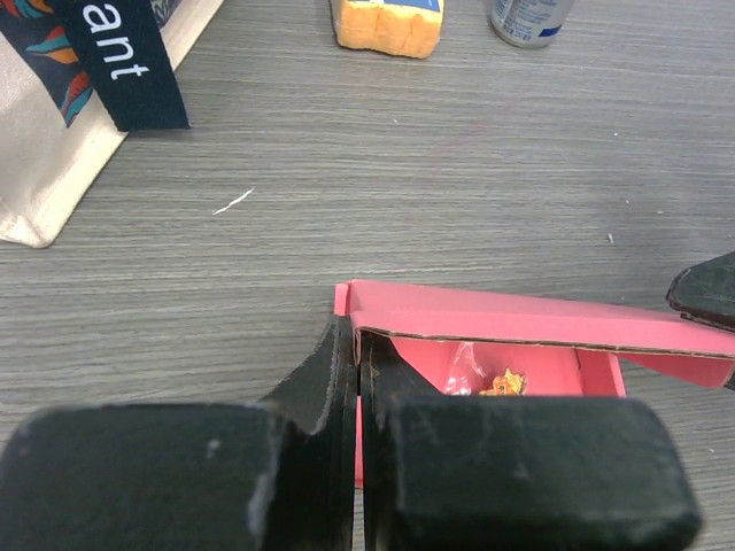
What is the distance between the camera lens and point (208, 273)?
0.217m

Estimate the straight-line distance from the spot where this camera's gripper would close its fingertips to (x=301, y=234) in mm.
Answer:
99

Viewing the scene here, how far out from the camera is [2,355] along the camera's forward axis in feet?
0.612

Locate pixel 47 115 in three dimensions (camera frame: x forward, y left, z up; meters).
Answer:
(0.197, 0.142, 0.072)

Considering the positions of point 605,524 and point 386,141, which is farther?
point 386,141

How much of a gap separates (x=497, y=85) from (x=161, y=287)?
252mm

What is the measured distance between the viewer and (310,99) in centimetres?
27.8

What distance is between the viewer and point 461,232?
249 mm

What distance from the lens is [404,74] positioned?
11.84 inches

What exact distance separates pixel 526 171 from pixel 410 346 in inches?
5.56

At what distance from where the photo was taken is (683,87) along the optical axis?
341 millimetres

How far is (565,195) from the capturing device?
27.3 centimetres

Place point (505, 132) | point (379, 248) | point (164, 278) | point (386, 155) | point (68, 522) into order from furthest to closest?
1. point (505, 132)
2. point (386, 155)
3. point (379, 248)
4. point (164, 278)
5. point (68, 522)

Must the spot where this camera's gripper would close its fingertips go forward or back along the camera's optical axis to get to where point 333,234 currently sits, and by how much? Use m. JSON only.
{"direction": "forward", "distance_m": 0.087}

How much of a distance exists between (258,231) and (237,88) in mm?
103

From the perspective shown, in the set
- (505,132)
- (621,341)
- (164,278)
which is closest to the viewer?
(621,341)

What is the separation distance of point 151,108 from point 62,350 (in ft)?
0.405

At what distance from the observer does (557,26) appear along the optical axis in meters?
0.321

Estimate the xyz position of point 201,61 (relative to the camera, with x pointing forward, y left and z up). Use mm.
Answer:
(279, 104, 135)

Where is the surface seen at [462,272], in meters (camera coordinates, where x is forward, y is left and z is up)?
(0.238, -0.049, 0.003)

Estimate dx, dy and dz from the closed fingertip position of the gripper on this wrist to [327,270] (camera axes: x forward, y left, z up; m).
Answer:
(0.077, 0.017, 0.022)

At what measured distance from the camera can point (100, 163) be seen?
0.230 metres

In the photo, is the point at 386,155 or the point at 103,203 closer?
the point at 103,203

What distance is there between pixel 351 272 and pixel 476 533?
0.201 meters

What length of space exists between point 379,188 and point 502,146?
9.0 centimetres

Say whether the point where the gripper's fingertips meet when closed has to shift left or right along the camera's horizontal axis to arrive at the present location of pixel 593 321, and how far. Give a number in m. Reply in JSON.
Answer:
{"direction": "right", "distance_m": 0.058}

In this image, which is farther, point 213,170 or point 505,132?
point 505,132
